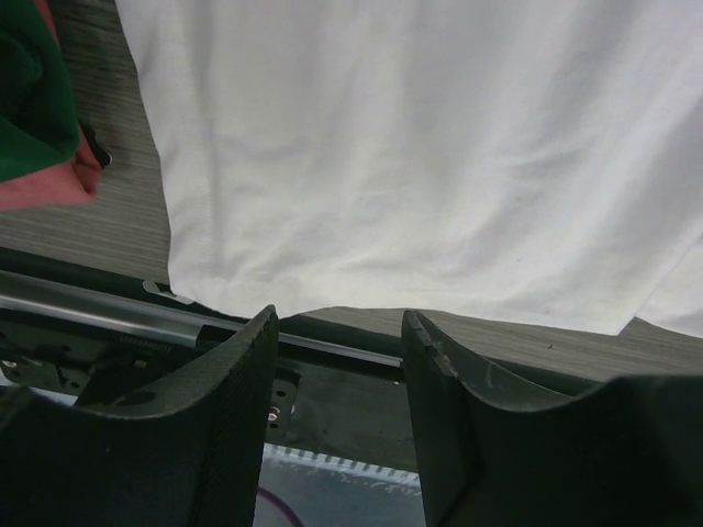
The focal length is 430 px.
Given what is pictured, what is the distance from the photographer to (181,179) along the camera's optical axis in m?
0.200

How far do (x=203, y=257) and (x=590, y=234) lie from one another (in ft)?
0.612

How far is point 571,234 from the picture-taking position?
20.5cm

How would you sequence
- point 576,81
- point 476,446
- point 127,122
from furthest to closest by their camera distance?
point 127,122, point 576,81, point 476,446

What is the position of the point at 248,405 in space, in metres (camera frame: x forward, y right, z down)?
(0.102, -0.025, 0.033)

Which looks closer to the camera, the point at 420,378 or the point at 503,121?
the point at 420,378

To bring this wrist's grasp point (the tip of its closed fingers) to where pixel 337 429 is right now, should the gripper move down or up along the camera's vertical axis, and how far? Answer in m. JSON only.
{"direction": "down", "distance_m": 0.103}

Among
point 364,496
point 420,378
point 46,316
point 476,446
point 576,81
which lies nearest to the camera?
point 476,446

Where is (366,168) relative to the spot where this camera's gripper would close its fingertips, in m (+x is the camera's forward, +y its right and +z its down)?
(0.044, 0.010, -0.062)

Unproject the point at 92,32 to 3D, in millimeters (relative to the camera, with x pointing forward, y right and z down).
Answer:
(167, -102, -92)

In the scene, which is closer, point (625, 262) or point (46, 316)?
point (625, 262)

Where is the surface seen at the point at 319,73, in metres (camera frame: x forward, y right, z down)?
(0.170, -0.013, -0.076)

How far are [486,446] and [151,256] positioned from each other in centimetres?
21.8

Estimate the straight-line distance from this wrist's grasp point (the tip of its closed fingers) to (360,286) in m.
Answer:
0.086

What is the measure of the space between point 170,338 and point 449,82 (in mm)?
221

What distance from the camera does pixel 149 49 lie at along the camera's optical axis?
0.169 m

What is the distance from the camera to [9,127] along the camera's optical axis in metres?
0.129

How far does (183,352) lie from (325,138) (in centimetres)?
17.4

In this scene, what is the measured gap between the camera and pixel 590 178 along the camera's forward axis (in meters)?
0.188

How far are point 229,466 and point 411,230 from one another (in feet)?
0.486

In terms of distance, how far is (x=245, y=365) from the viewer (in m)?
0.098

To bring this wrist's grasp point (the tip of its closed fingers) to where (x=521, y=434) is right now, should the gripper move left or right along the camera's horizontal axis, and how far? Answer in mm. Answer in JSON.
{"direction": "right", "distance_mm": 23}

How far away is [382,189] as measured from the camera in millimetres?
199

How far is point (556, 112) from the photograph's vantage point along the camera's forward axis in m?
0.172

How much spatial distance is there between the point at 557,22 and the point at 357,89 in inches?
3.00

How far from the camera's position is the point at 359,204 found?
0.205 metres
